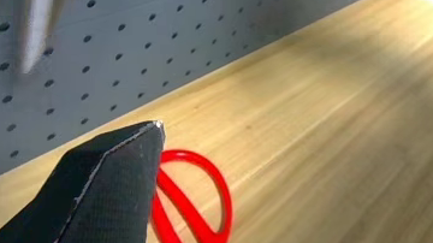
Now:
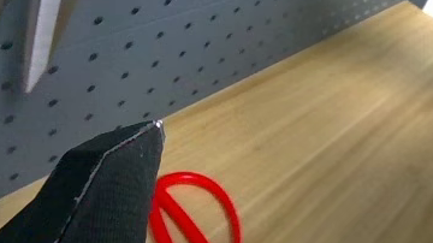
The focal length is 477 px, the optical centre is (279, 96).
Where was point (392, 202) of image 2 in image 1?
[379, 178]
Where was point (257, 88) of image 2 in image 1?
[250, 69]
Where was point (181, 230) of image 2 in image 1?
[175, 204]
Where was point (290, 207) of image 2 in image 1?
[280, 183]
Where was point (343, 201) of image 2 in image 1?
[331, 177]
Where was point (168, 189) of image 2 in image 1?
[163, 166]
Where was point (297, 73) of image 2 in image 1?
[289, 54]
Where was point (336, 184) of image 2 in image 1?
[325, 161]
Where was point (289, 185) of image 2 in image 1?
[279, 162]
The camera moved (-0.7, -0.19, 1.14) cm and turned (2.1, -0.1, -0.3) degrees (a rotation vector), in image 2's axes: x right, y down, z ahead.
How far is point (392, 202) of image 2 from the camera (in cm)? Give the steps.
Match in image 1: (379, 178)
Lens distortion: small
Corrected for the turn = (379, 178) rotated by (-2.1, 0.1, 0.3) degrees = (380, 197)
Parallax in x = 380 − 392 = -12 px
Pixels from centre = 380 − 279 = 101 px
Depth = (focal length × move right − pixels from centre × move ahead) / parallax = (477 × (-0.7) − 101 × 1.14) / (-12) = (-333.9 − 115.14) / (-12) = -449.04 / (-12) = 37.4 cm
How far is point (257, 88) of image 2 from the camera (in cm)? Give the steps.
Match in image 1: (250, 69)
Lens distortion: small
Corrected for the turn = (250, 69) rotated by (-2.1, 0.1, 0.3) degrees = (251, 86)
Parallax in x = 251 − 257 = -6 px, too small to triangulate
Depth by eye ≈ 42.1 cm
